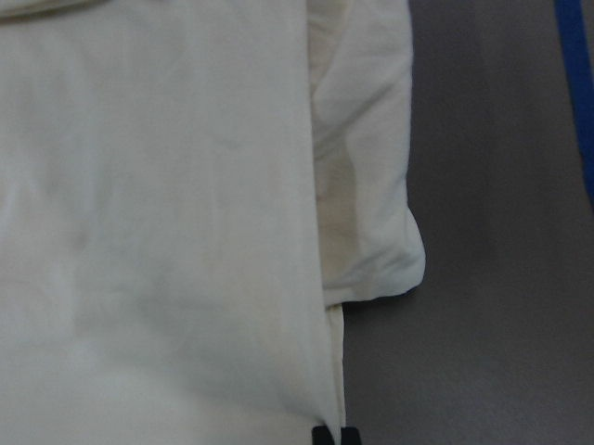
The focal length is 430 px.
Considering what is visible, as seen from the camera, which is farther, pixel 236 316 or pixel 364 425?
pixel 364 425

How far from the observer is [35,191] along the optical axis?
0.619 ft

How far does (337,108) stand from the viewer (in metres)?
0.159

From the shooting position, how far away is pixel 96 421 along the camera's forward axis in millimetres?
184

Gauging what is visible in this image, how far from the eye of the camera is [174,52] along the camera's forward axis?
0.178 m

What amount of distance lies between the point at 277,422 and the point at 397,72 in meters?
0.139

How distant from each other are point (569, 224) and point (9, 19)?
25.5cm

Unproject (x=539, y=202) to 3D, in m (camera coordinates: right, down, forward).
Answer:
(0.101, -0.008, 0.180)

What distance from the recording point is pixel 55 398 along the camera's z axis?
187mm

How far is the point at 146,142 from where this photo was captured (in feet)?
0.595

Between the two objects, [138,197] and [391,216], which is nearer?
[391,216]

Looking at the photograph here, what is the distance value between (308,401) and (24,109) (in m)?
0.171

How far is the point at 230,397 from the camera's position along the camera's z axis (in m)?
0.171

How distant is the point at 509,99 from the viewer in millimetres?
175

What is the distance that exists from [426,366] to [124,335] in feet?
0.437

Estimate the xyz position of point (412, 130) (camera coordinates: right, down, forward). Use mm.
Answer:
(48, -38, 179)

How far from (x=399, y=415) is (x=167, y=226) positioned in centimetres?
13.4

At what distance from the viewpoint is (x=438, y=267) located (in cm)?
18.6

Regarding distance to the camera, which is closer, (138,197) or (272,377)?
(272,377)

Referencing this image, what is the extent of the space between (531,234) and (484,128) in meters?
0.049

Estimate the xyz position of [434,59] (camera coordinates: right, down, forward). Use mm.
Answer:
(56, -66, 175)
